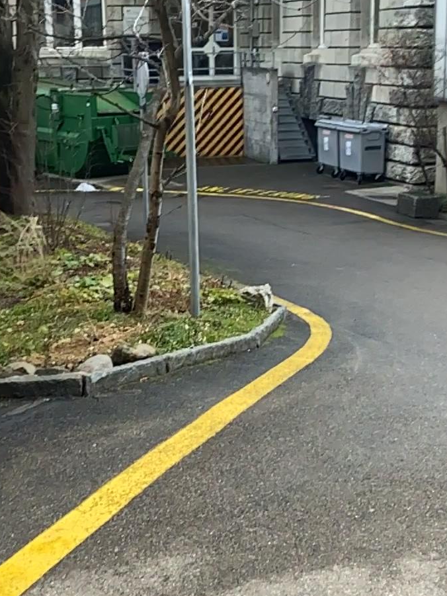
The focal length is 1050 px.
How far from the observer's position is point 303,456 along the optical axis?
440 centimetres

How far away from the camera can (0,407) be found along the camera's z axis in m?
4.98

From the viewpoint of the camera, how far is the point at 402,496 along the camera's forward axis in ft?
13.0

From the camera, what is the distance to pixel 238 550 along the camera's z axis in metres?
3.45

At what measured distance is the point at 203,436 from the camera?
4.60 metres

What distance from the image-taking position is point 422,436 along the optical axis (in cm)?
467

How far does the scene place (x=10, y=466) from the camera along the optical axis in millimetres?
4170

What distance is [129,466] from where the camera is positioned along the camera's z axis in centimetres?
421
